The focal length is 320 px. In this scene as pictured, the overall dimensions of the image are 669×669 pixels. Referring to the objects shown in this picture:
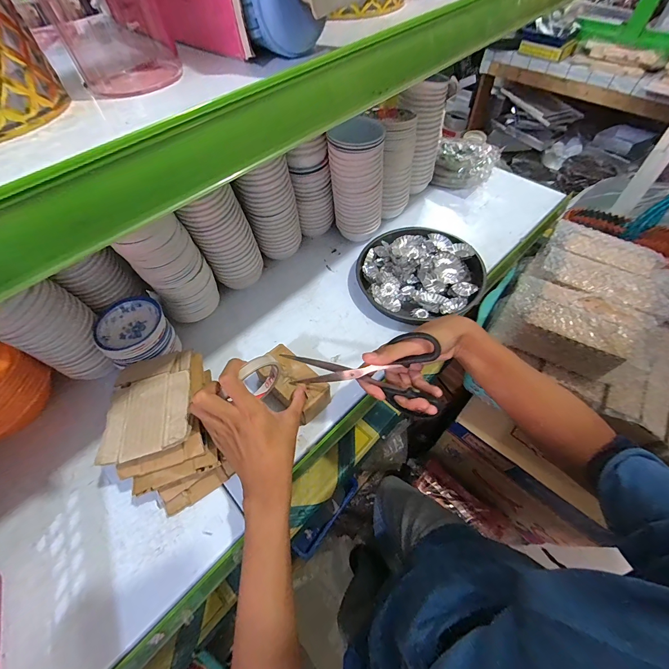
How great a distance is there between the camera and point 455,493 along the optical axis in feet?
2.726

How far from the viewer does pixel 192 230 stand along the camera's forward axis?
462 mm

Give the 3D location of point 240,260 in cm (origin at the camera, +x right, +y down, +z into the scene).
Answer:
(-15.7, -12.4, 53.0)

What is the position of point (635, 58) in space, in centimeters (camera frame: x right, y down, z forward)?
(136.3, -124.8, 143.8)

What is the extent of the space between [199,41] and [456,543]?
2.316 feet

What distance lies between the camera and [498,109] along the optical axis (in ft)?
6.438

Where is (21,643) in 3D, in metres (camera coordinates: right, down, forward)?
(-0.326, 0.322, 0.331)

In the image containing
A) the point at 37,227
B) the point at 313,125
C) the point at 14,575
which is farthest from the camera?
the point at 14,575

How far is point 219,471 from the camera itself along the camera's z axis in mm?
403

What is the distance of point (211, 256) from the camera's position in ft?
1.663

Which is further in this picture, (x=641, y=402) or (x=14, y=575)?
(x=641, y=402)

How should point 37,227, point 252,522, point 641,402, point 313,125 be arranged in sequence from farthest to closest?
point 641,402, point 252,522, point 313,125, point 37,227

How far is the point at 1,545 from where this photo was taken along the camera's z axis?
0.381 metres

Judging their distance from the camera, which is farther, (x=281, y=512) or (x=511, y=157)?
(x=511, y=157)

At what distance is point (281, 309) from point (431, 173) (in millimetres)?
455

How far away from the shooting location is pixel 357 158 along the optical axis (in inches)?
19.92

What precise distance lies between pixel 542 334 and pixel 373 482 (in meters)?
0.740

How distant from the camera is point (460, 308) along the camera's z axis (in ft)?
1.733

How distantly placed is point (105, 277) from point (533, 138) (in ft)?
7.827

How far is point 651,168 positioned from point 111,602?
3.900 feet

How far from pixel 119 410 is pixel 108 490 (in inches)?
4.96

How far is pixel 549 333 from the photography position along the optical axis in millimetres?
462

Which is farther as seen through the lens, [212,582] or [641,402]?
[641,402]
